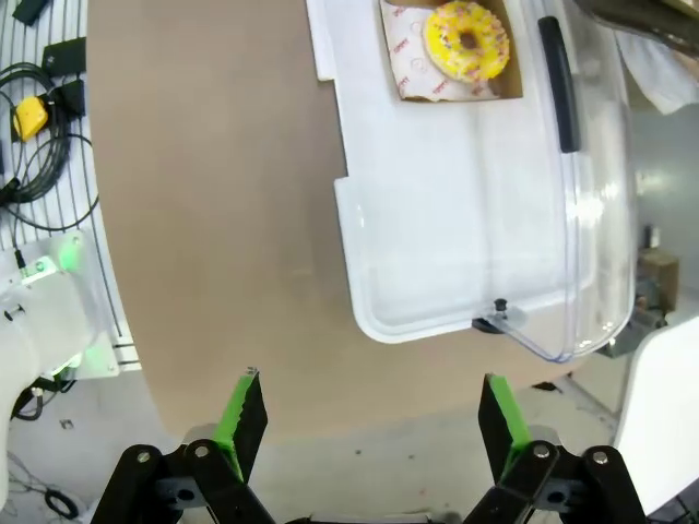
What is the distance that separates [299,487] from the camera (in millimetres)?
1538

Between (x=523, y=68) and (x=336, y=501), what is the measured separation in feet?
5.80

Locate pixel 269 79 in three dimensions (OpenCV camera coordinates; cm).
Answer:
(-8.2, -19.6, 36.4)

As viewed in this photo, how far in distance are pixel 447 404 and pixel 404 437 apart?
119.3 centimetres

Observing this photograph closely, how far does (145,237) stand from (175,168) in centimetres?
8.0

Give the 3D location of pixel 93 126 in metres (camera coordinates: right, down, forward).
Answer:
(-0.279, -0.159, 0.346)

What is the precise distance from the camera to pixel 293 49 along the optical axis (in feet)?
1.18

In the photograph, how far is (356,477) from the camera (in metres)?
1.56

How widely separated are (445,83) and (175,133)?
11.25 inches

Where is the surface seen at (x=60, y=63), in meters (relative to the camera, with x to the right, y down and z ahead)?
(-0.440, -0.317, 0.422)

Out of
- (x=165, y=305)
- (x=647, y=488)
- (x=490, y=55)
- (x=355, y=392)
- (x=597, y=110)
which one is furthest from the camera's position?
(x=647, y=488)

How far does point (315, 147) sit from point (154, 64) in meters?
0.20

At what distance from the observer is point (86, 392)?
1.32m

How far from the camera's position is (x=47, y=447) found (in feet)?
4.40

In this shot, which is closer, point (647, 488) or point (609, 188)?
point (609, 188)

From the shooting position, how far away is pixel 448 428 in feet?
5.15

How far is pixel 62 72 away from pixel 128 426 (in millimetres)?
1427

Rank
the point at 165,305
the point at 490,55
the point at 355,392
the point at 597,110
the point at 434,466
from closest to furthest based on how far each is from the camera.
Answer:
the point at 597,110 → the point at 490,55 → the point at 165,305 → the point at 355,392 → the point at 434,466

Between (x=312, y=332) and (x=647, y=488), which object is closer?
(x=312, y=332)

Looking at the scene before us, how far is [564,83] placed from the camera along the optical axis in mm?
206

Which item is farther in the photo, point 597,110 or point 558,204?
point 558,204

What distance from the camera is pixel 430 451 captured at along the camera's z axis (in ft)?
5.21

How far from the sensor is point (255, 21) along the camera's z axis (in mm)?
346
